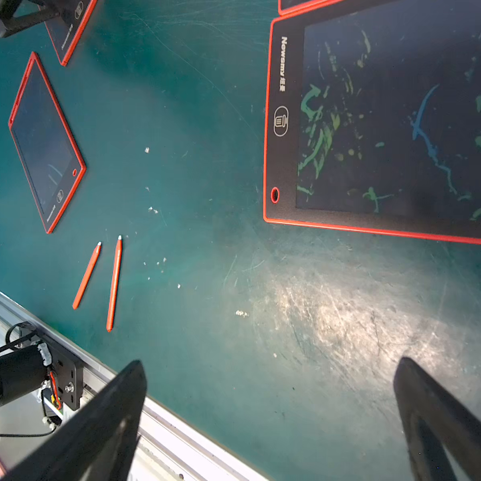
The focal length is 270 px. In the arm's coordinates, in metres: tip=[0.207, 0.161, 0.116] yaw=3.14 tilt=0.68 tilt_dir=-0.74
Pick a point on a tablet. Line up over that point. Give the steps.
Tablet: at (457, 121)
Going straight down, the gripper lands at: (352, 302)
Error right in the image ≈ 0.058 m
Error up in the image ≈ 0.106 m
Image right, in the arm's axes = (cos(yaw), sin(yaw)) = (cos(3.14), sin(3.14)) = (-1.000, 0.002)
Image up, in the arm's axes = (-sin(yaw), cos(yaw)) = (-0.002, -1.000)
Move = error right × image right + error up × image up = 0.058 × (-1.000, 0.002) + 0.106 × (-0.002, -1.000) = (-0.058, -0.106) m
Target = tip + move = (0.207, 0.161) + (-0.058, -0.106) = (0.149, 0.055) m
Distance to move = √((-0.058)² + (-0.106)²) = 0.121 m
Lined up to begin with (within 0.02 m)? 0.121 ≥ 0.02, so no
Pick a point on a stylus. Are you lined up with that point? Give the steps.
Stylus: at (96, 251)
Going straight down, the gripper lands at: (352, 302)
Error right in the image ≈ -0.322 m
Error up in the image ≈ 0.013 m
Image right, in the arm's axes = (cos(yaw), sin(yaw)) = (cos(3.14), sin(3.14)) = (-1.000, 0.002)
Image up, in the arm's axes = (-sin(yaw), cos(yaw)) = (-0.002, -1.000)
Move = error right × image right + error up × image up = -0.322 × (-1.000, 0.002) + 0.013 × (-0.002, -1.000) = (0.322, -0.014) m
Target = tip + move = (0.207, 0.161) + (0.322, -0.014) = (0.529, 0.147) m
Distance to move = √(0.322² + (-0.014)²) = 0.322 m
Lined up (within 0.02 m)? 0.322 ≥ 0.02, so no
